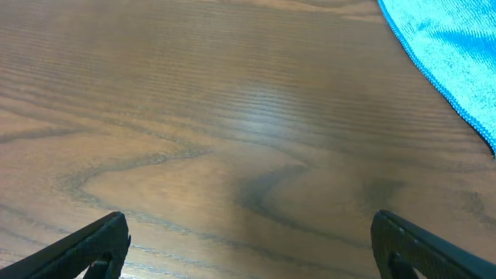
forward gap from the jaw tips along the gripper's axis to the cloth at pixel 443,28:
8.4 inches
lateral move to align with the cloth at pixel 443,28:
right 8.1 inches
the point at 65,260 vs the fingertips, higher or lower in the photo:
lower
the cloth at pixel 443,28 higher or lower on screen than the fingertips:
higher
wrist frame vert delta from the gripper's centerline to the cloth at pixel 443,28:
up 2.7 inches
